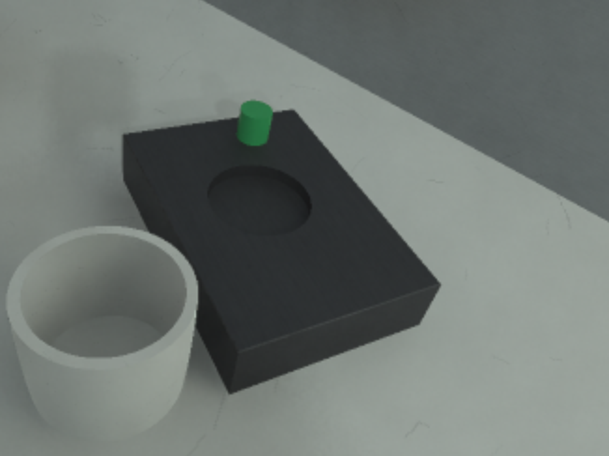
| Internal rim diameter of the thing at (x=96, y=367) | 0.046 m |
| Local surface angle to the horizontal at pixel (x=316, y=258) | 0 deg |
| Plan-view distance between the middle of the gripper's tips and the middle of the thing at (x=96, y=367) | 0.093 m |
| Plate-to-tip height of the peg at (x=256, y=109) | 0.014 m |
